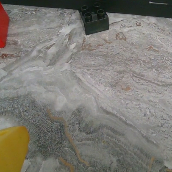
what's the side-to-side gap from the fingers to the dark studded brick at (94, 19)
About 2.0 cm to the left, I think.

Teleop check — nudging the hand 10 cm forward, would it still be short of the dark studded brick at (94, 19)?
yes

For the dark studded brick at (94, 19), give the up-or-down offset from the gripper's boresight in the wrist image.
Estimate: 4.2 cm up.

